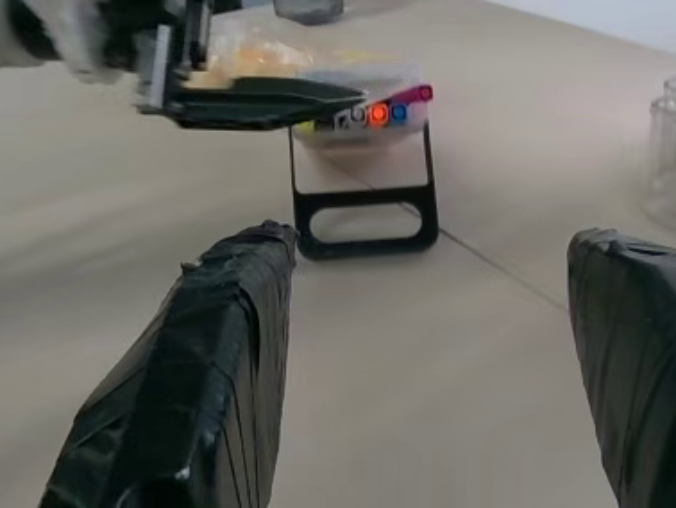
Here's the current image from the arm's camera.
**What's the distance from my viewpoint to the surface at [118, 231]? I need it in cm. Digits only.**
42.2

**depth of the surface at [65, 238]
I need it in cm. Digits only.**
41.8

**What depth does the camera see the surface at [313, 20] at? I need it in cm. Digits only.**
77.8

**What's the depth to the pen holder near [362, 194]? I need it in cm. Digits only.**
39.5

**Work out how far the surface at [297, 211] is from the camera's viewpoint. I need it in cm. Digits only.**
39.3

